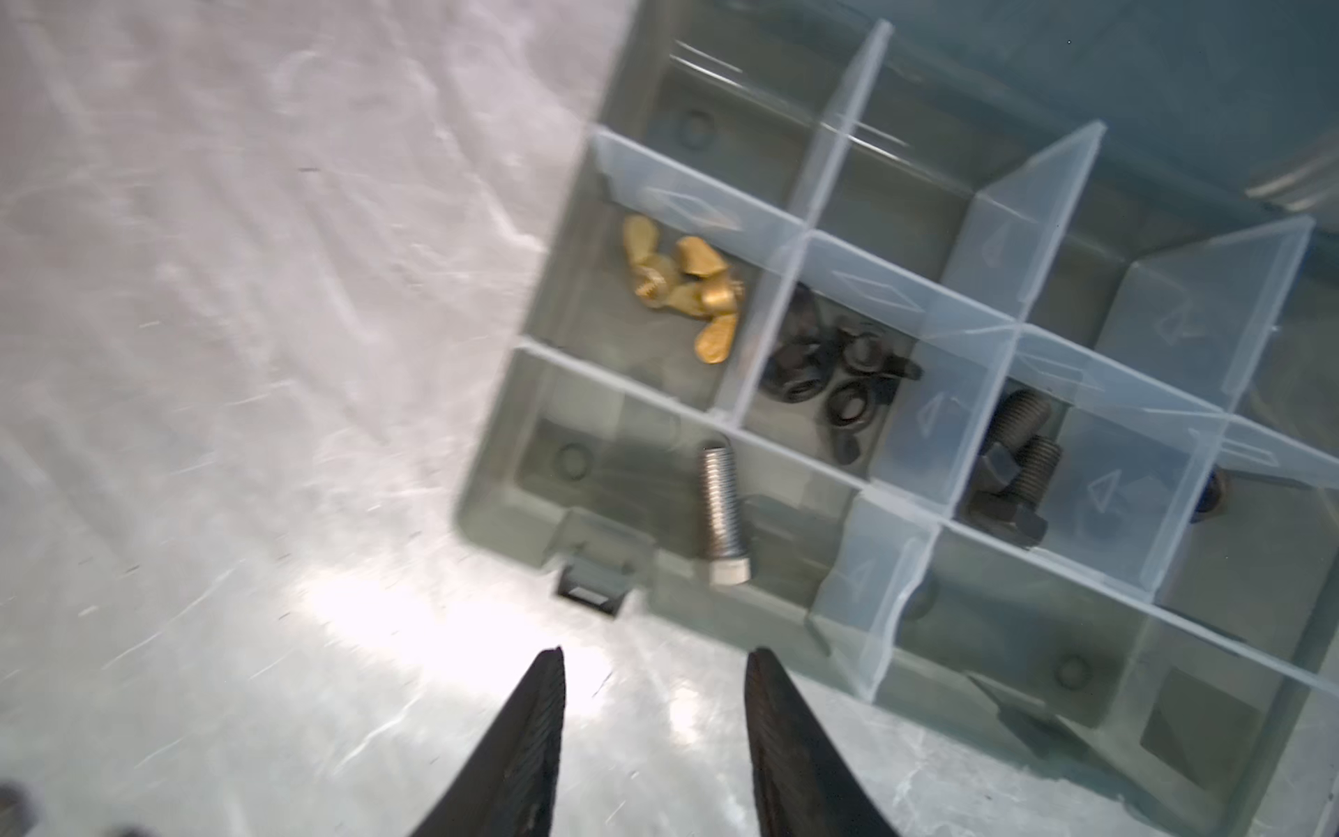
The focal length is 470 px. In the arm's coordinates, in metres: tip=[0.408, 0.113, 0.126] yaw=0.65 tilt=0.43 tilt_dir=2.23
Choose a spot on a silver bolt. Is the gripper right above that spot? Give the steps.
Silver bolt: pixel (727, 553)
Spot straight below the gripper: (650, 520)
Offset right in the image ≈ 0.030 m
Offset up in the image ≈ -0.008 m
Image right, in the arm's axes = (cos(yaw), sin(yaw)) = (cos(0.65), sin(0.65)) = (0.796, 0.605)
Image up, in the arm's axes = (-sin(yaw), cos(yaw)) = (-0.605, 0.796)
Move = offset right × image right + offset up × image up = 0.030 × (0.796, 0.605) + (-0.008) × (-0.605, 0.796) = (0.029, 0.012) m
Goal = tip + move = (0.408, 0.113) + (0.029, 0.012) = (0.437, 0.125) m
Distance to move = √(0.029² + 0.012²) = 0.031 m
Lined up (within 0.02 m)? 0.031 ≥ 0.02, so no
